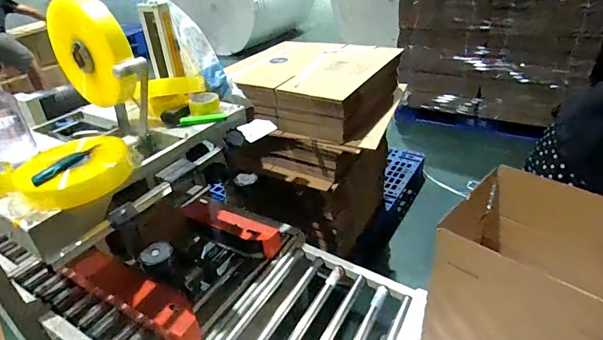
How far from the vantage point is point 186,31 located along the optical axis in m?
1.203

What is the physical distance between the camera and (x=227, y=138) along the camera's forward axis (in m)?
1.029

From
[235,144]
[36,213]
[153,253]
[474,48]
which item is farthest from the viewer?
[474,48]

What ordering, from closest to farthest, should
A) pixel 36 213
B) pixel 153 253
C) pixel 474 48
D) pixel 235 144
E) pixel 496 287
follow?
pixel 496 287 → pixel 36 213 → pixel 153 253 → pixel 235 144 → pixel 474 48

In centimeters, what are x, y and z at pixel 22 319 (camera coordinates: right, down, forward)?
(-80.4, 43.2, 106.2)

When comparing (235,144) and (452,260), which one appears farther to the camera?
(235,144)

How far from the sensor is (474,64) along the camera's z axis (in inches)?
101.42

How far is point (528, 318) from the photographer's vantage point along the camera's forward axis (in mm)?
634

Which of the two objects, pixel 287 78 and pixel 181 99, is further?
pixel 287 78

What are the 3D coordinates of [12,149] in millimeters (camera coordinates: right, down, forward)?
(-679, -49, 859)

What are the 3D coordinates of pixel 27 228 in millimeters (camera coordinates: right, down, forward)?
(-535, 114, 718)

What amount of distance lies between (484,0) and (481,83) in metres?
0.533

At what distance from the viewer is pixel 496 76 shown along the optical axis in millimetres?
2486

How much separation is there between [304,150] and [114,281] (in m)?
0.740

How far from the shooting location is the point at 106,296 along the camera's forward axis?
43.36 inches

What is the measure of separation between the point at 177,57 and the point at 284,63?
16.56 inches

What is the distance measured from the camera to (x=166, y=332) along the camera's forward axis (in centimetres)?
92.4

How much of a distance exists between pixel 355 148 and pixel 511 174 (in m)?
0.469

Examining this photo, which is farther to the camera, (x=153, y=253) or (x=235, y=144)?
(x=235, y=144)

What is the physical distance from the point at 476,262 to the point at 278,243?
2.254 feet

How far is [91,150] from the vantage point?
34.05 inches

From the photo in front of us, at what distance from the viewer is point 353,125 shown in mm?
1223

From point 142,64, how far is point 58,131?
47.0cm
